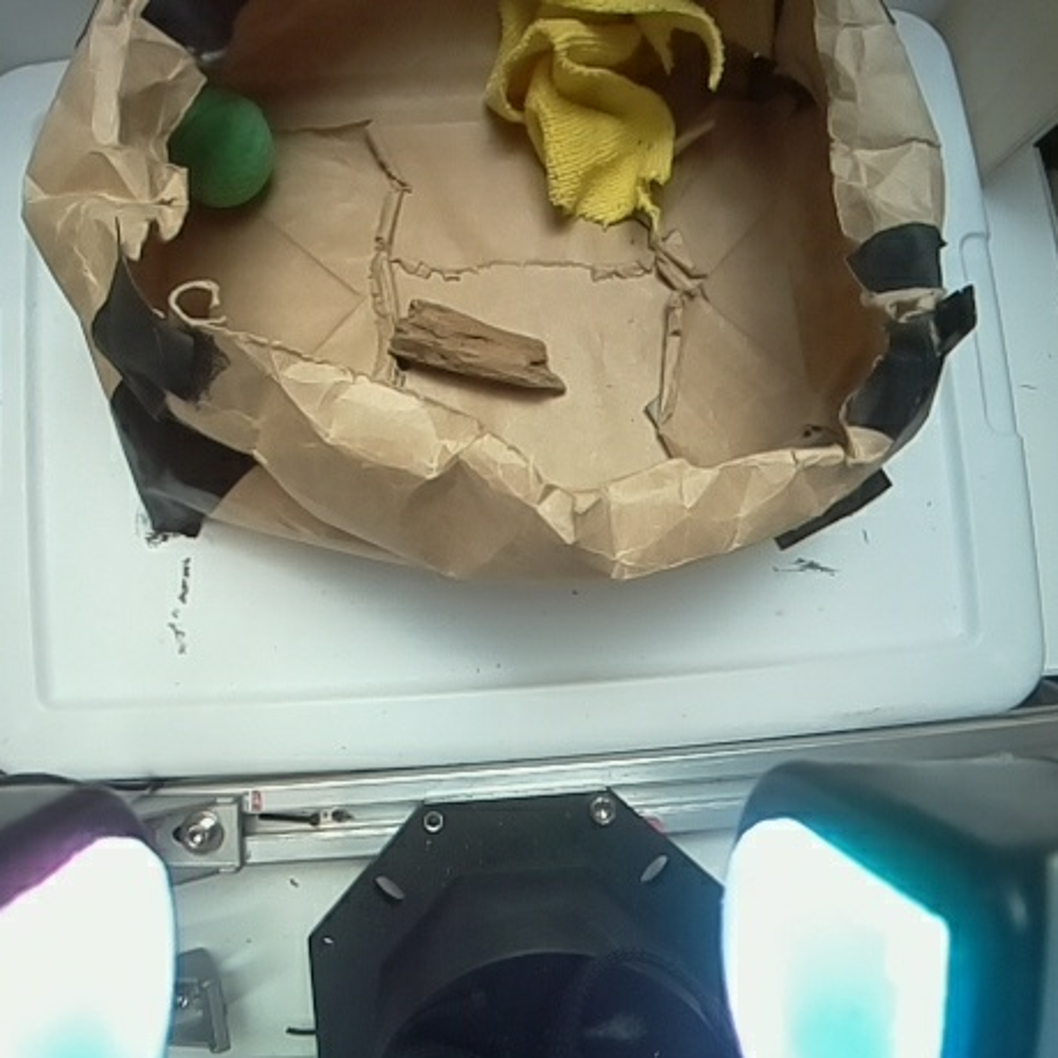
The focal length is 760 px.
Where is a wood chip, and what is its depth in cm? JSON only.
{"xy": [475, 353], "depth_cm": 28.3}
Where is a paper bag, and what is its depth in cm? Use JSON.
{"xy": [418, 473], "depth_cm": 18.0}
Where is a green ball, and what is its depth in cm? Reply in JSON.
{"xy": [220, 146], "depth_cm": 26.5}
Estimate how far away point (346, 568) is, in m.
0.29
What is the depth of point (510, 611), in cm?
28.8
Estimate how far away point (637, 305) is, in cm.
29.3
